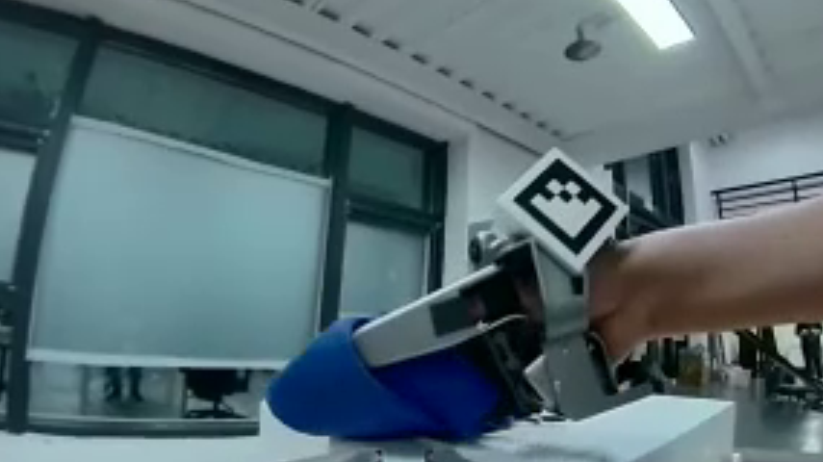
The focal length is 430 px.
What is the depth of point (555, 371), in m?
0.242
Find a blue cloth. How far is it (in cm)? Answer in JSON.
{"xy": [434, 397], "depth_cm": 26.1}
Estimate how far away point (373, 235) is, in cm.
320.9
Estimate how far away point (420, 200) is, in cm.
362.8
